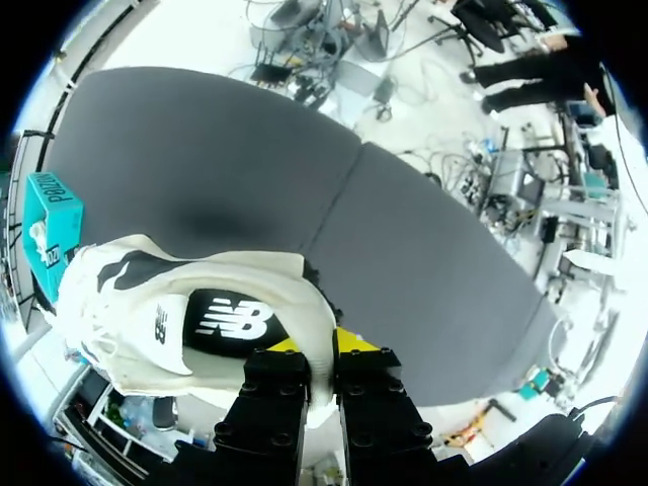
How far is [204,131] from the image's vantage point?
0.338m

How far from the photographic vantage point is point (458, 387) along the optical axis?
64.2 cm

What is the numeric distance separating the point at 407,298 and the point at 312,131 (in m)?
0.429

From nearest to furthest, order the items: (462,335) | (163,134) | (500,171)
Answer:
(163,134)
(462,335)
(500,171)

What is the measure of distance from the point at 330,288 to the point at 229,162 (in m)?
0.329

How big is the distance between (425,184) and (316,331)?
1.459 feet

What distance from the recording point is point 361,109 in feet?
3.289

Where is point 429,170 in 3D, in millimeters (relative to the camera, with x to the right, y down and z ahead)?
(686, -508, 1215)

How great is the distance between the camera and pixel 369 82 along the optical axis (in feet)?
2.701

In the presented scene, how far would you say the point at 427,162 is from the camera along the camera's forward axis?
3.943ft

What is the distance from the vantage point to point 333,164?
0.394 m

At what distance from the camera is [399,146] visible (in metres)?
1.156

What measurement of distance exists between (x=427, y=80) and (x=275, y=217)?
5.213 ft

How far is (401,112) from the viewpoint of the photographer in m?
1.106

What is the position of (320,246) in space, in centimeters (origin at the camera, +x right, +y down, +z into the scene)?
(-0.9, -0.3, 42.4)

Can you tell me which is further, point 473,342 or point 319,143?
point 473,342

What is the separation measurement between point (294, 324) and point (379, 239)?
14.55 inches

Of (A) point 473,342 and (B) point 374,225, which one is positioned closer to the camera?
(B) point 374,225

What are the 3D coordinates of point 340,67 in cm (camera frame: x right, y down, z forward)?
(7.8, -89.5, 77.5)

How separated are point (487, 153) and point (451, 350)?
4.992ft

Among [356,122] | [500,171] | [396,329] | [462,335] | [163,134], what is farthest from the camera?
[500,171]

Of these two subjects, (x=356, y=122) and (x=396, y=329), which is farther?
(x=356, y=122)

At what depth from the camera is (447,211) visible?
45.2cm
